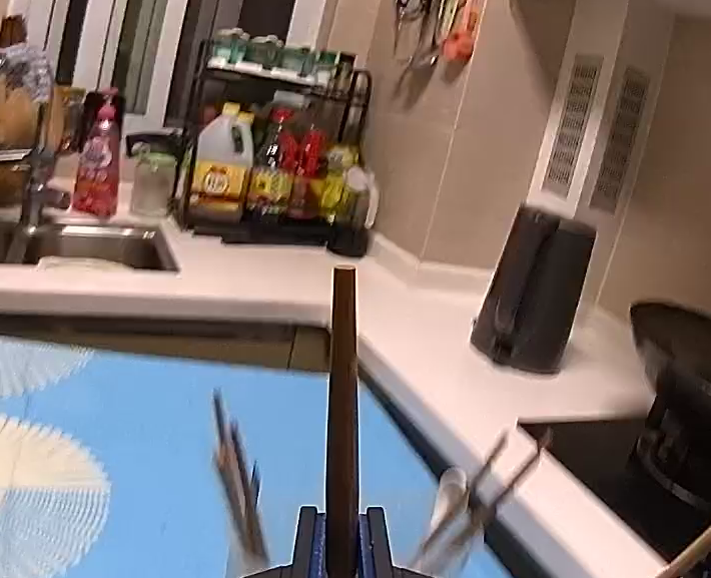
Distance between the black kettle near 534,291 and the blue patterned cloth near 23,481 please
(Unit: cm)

71.1 cm

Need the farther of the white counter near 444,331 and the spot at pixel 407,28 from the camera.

the spot at pixel 407,28

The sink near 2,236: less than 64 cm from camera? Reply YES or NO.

NO

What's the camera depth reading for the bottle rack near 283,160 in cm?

134.0 cm

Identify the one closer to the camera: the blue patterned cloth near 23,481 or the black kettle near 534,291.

the blue patterned cloth

